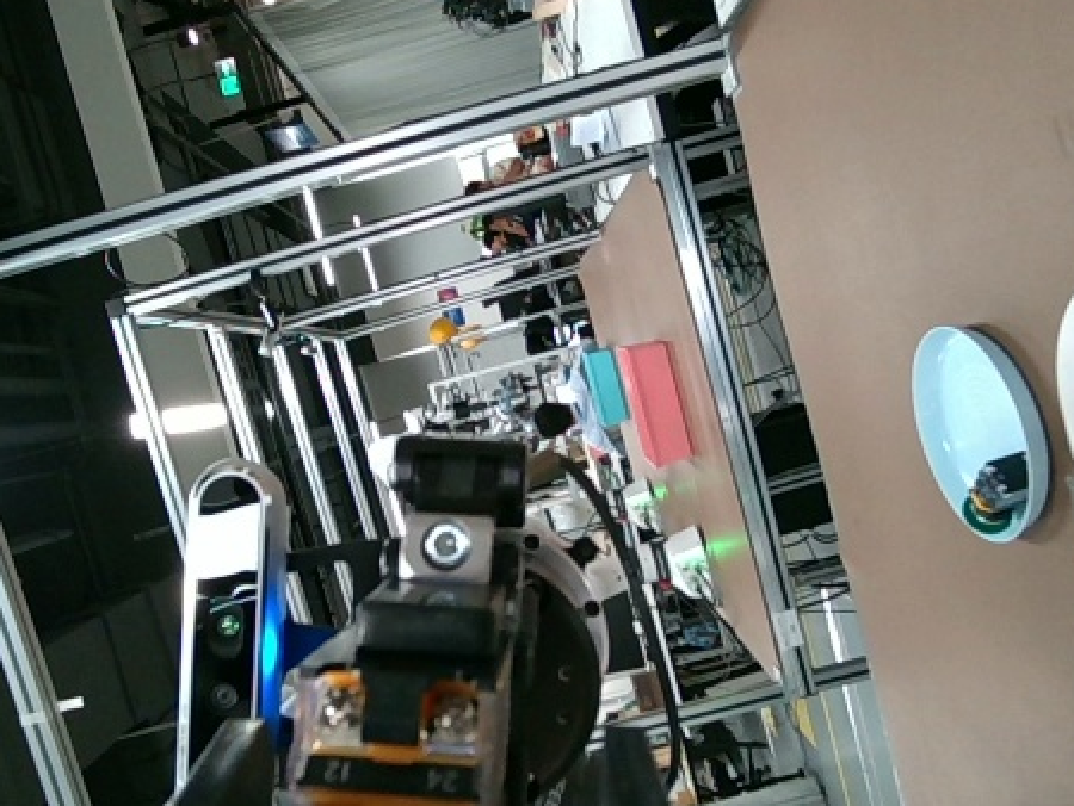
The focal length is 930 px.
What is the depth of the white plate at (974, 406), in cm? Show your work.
Physical size ≈ 17.5 cm
Edges: (950, 328), (1013, 538)
Size in pixels = √((1013 - 950)² + (538 - 328)²) = 219 px
Distance from the camera = focal length × physical size / size in pixels = 930 × 17.5 / 219 = 74.3 cm
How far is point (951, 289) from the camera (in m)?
0.767
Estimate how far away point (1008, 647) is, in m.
0.831
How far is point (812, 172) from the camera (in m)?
1.014
